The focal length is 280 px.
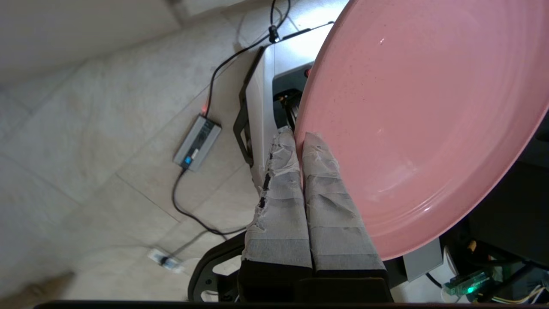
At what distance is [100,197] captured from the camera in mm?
1091

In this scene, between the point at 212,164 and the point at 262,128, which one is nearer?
the point at 262,128

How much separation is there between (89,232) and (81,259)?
0.138m

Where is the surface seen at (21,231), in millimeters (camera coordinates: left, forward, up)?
(974, 1058, -285)

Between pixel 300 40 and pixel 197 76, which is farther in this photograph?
pixel 197 76

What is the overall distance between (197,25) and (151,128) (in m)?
0.411

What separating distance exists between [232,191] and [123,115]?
521 millimetres

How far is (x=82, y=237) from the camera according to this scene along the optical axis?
3.693 feet

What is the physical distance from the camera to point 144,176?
110.7cm

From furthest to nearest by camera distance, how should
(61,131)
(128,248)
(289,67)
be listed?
(128,248), (61,131), (289,67)

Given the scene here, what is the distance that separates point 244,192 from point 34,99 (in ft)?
2.708

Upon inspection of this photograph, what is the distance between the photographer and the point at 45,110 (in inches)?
37.33

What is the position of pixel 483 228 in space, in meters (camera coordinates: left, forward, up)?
(-0.327, 0.432, -0.110)

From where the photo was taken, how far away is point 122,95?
0.993m

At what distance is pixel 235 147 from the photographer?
115.9cm

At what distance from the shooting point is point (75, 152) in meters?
1.016

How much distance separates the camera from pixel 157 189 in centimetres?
113.7
